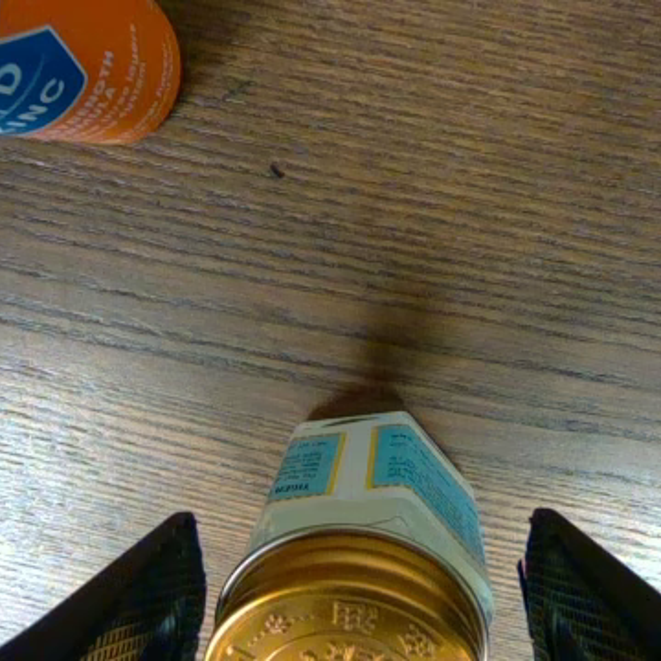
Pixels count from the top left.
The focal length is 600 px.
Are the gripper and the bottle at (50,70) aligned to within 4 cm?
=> no
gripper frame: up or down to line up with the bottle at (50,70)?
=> Move the gripper up.
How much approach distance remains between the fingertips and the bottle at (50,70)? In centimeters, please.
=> Approx. 0.8 cm.
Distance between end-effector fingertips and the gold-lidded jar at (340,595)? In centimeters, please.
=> I estimate 2.4 cm.
